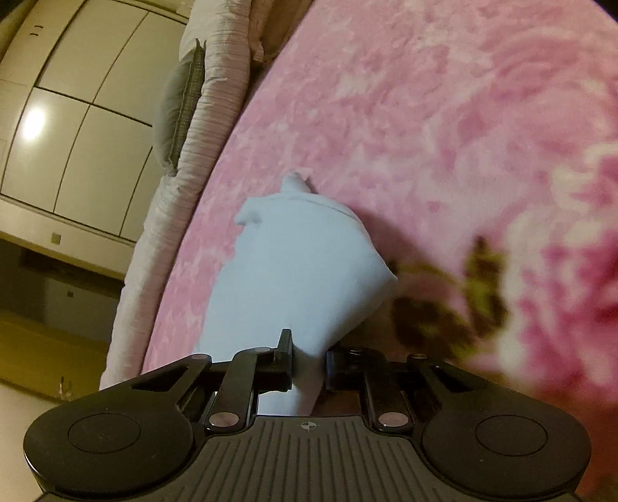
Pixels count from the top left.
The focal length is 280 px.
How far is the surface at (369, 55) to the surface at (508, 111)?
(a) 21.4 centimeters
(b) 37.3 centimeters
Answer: a
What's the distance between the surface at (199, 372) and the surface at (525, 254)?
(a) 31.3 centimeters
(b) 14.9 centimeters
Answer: b
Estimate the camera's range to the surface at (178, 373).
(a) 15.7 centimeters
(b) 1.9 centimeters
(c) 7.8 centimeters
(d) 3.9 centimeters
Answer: c
